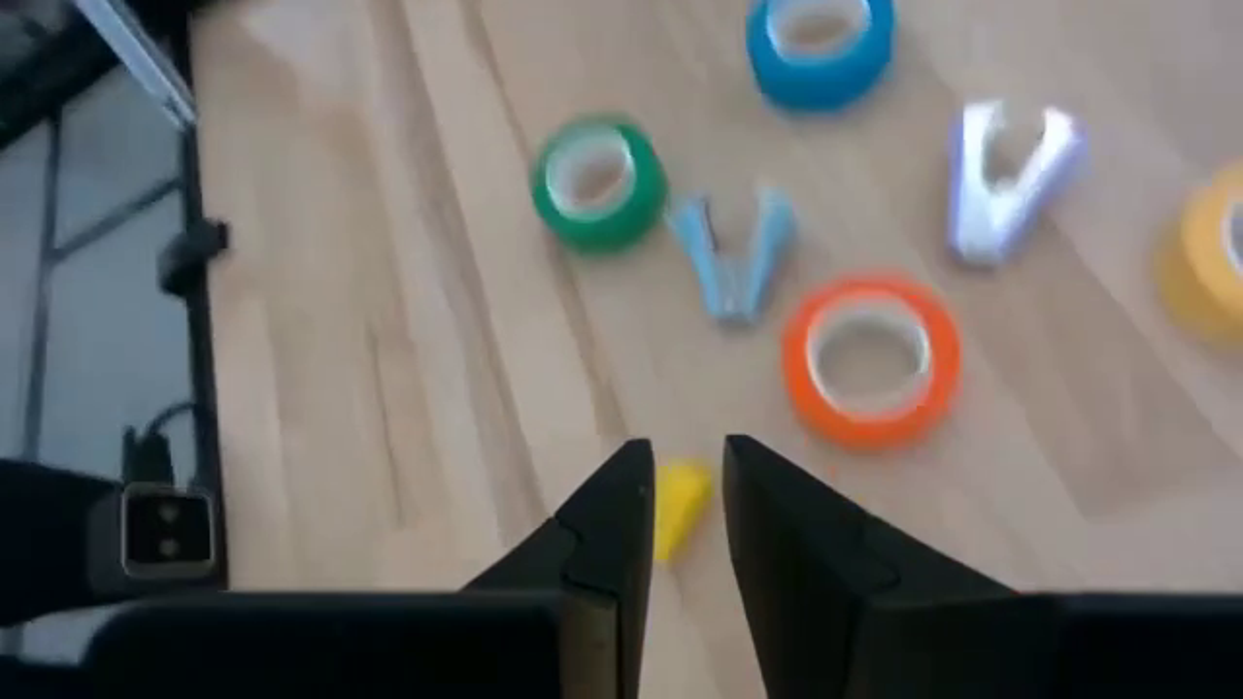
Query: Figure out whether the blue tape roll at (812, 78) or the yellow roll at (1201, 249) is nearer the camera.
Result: In the comparison between the yellow roll at (1201, 249) and the blue tape roll at (812, 78), the closer to the camera is the yellow roll.
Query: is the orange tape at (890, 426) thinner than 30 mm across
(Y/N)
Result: N
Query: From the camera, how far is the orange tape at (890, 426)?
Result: The orange tape at (890, 426) appears at a camera distance of 216 mm.
